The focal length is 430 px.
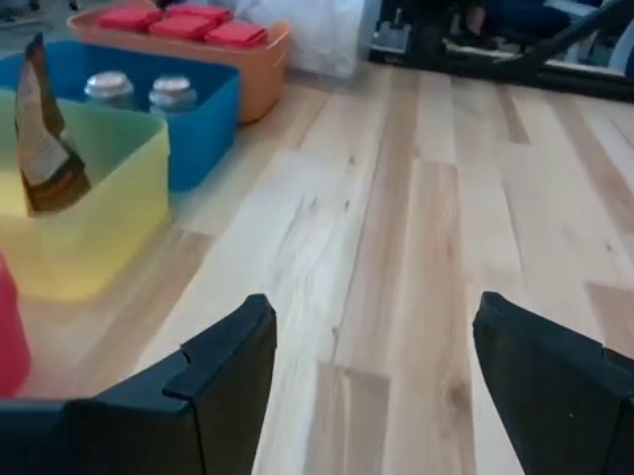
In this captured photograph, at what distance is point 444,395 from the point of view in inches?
9.05

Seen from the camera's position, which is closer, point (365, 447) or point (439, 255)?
point (365, 447)

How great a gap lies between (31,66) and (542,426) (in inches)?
12.29

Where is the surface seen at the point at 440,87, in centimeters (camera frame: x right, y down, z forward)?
(18.5, -22.4, 63.2)

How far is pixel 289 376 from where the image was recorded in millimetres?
234

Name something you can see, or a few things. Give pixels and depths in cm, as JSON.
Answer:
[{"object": "yellow bin", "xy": [105, 199], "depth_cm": 25.1}]

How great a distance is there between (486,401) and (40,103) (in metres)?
0.32

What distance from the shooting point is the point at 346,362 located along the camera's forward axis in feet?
0.80

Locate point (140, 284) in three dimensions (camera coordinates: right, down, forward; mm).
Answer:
(-114, 30, 280)

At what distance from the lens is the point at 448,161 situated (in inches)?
17.46

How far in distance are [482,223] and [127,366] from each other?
28.6cm

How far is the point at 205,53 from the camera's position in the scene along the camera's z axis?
41.6 centimetres

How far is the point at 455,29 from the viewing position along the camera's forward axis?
671 millimetres

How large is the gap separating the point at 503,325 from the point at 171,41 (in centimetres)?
46.1

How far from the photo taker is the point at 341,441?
0.21 m

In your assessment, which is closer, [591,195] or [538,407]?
[538,407]

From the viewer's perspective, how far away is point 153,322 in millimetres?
256

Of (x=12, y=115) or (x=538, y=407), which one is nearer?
(x=538, y=407)
